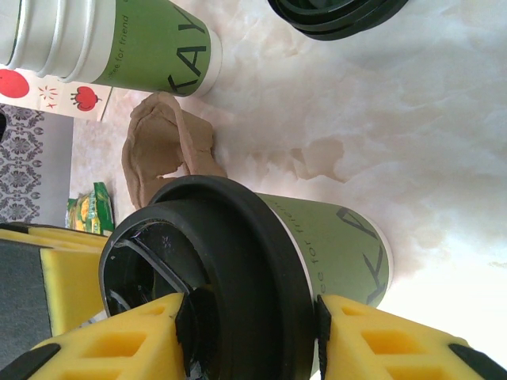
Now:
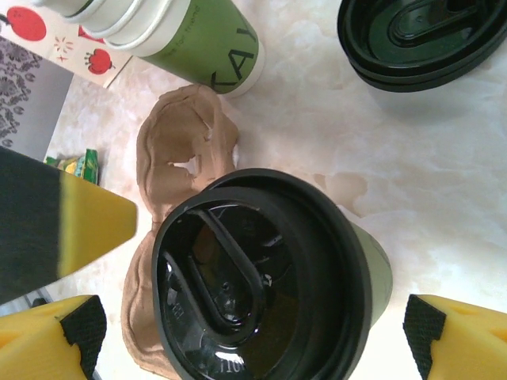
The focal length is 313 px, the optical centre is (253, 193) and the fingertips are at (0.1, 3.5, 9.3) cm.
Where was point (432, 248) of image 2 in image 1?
[423, 197]
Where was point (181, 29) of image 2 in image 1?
[116, 43]
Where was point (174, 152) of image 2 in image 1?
[161, 165]
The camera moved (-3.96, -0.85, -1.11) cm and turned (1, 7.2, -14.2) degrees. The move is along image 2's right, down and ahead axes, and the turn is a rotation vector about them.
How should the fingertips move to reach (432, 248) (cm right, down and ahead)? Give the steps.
Match in image 1: (423, 197)
Lens distortion: small
With the camera's turn undone = (423, 197) rotated by (-1, -7.2, 14.2) degrees = (369, 237)
Parallax in x = 369 - 432 = -63 px
Pixels from centre = 369 - 253 = 116 px
Depth = (focal length * move right - pixels from centre * move ahead) / parallax = (313 * (-3.96) - 116 * (-1.11)) / (-63) = (-1239.48 - (-128.76)) / (-63) = -1110.72 / (-63) = 17.6 cm
Right of the camera: about 10.2 cm
Down from the camera: about 3.2 cm
From the fingertips = (right, down, depth) - fingertips = (10.2, 3.2, 17.6) - (0.1, 3.5, 9.3) = (10.1, -0.3, 8.3) cm
If I closed now, would that point be between the fingertips? no
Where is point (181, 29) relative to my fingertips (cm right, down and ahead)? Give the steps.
Match in image 1: (116, 43)
Lens distortion: small
With the camera's turn undone = (116, 43) rotated by (-1, -7.2, 14.2) degrees = (112, 6)
Parallax in x = 112 - 181 = -69 px
Pixels from centre = 112 - 253 = -141 px
Depth = (focal length * move right - pixels from centre * move ahead) / parallax = (313 * (-3.96) - (-141) * (-1.11)) / (-69) = (-1239.48 - 156.51) / (-69) = -1395.99 / (-69) = 20.2 cm
Right of the camera: about -4.7 cm
Down from the camera: about -10.7 cm
From the fingertips = (right, down, depth) - fingertips = (-4.7, -10.7, 20.2) - (0.1, 3.5, 9.3) = (-4.8, -14.2, 10.9) cm
If I closed now, would that point be between the fingertips? no
